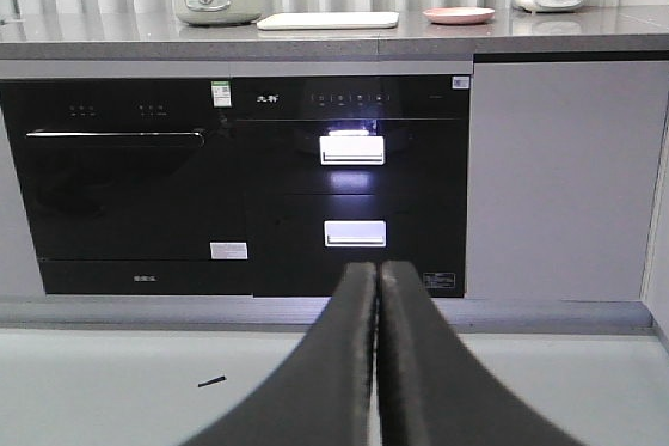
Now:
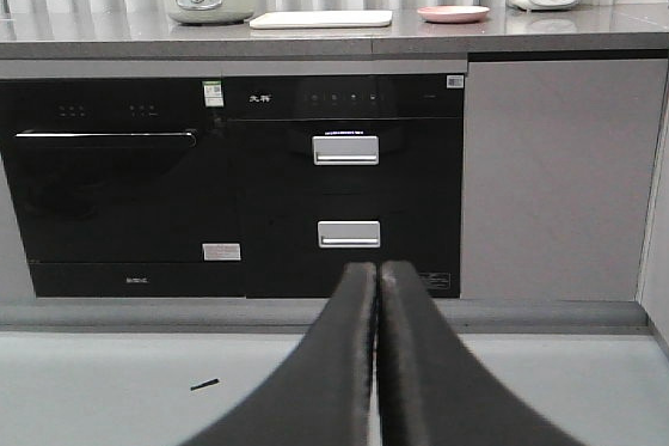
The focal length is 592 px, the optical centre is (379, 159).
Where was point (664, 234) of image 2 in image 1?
out of view
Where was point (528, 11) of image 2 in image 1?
[533, 12]
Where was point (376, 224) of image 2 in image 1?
[382, 224]
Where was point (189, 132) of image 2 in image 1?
[197, 131]
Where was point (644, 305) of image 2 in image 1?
[648, 305]
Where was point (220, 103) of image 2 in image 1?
[228, 103]
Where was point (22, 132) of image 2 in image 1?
[32, 131]
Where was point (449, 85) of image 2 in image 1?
[455, 86]
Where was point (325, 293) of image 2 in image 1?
[328, 292]
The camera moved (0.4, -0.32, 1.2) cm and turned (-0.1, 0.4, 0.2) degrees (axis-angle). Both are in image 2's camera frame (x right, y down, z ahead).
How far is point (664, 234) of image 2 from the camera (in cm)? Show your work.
Match in image 1: out of view, so can't triangulate
Estimated depth ≈ 142.3 cm
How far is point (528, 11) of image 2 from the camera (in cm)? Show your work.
Match in image 1: (533, 12)
Lens distortion: small
With the camera's turn undone = (533, 12) rotated by (0.1, -0.4, -0.2) degrees = (528, 11)
Parallax in x = 528 − 528 = 0 px, too small to triangulate
Estimated depth ≈ 173.5 cm
